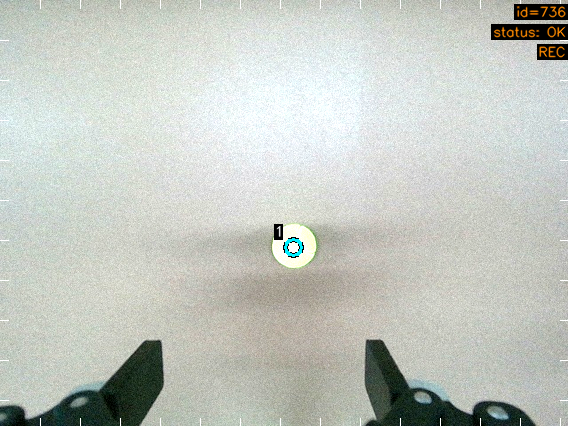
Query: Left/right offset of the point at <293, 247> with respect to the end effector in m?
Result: Right by 0.02 metres
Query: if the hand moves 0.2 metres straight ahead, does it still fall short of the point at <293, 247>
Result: Yes
